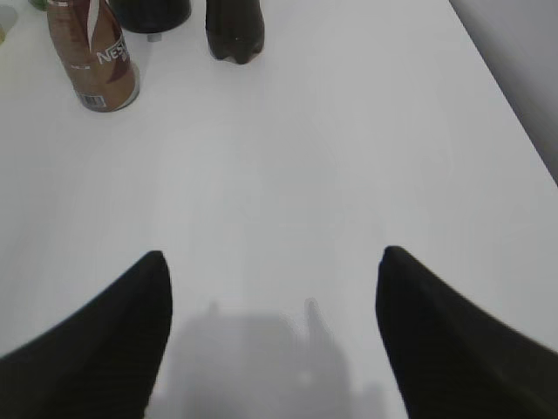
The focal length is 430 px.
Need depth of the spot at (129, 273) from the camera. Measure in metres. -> 0.102
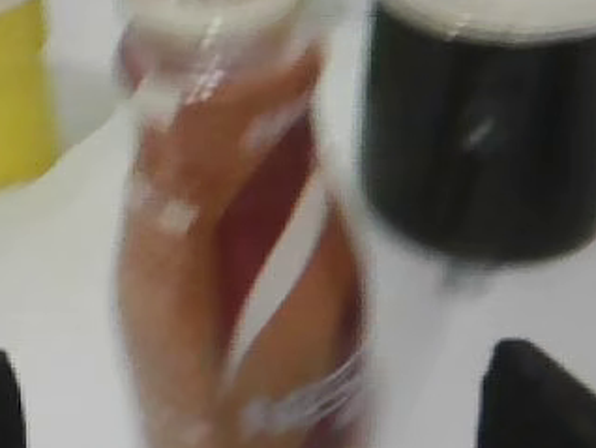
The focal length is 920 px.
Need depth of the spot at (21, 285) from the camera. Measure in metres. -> 0.340
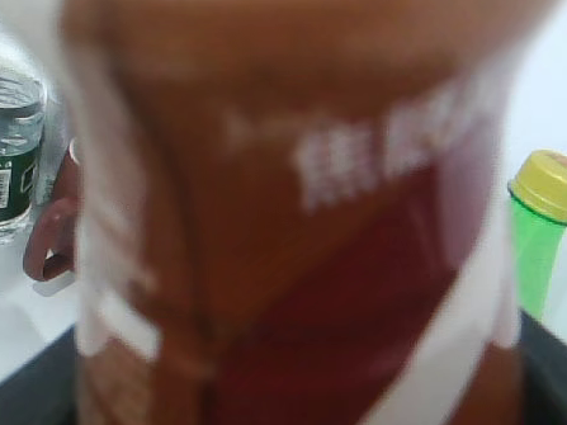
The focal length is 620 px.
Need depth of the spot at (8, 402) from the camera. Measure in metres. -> 0.080
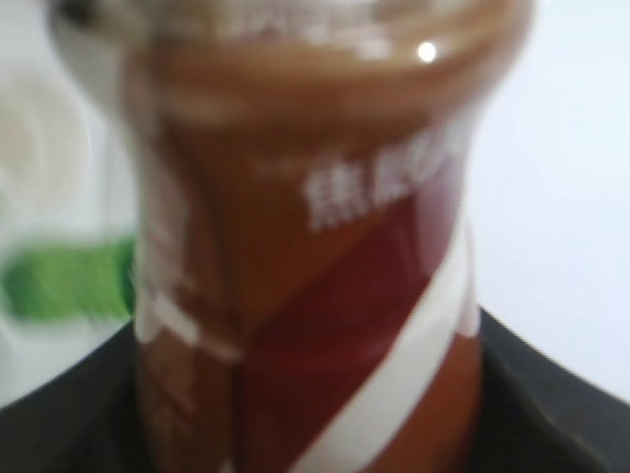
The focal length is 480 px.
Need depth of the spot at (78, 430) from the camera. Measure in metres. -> 0.064
